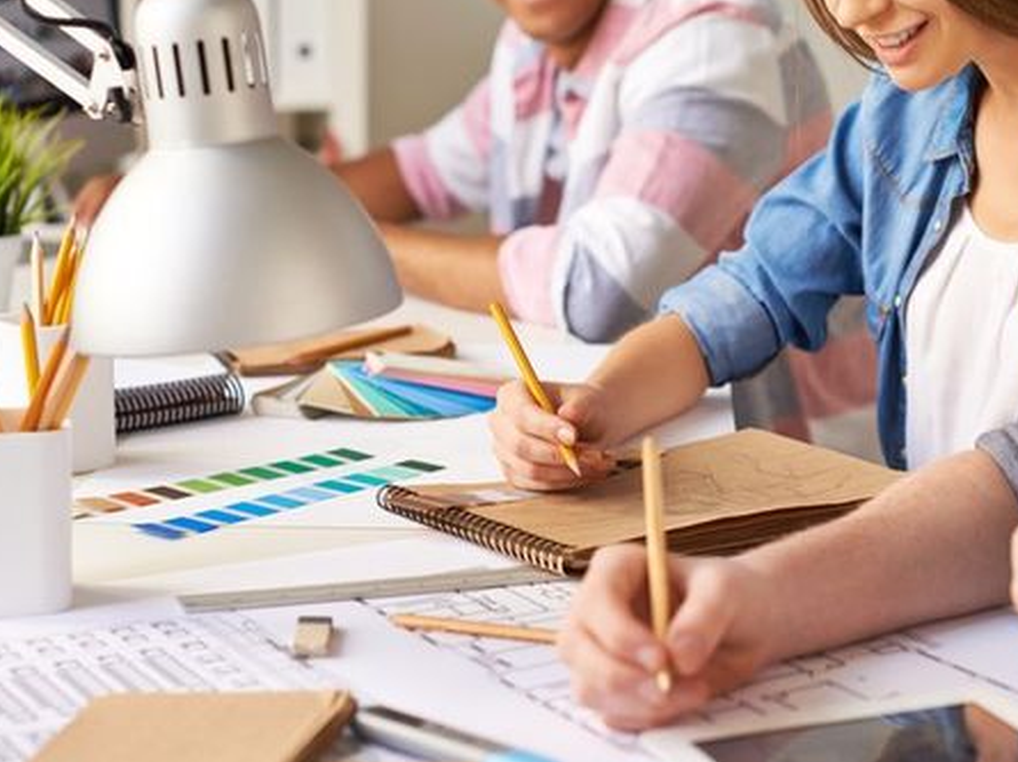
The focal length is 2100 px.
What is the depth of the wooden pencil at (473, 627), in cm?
120.1
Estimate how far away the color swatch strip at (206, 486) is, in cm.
157.4
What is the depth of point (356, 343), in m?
2.00
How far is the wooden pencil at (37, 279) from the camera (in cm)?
158.3
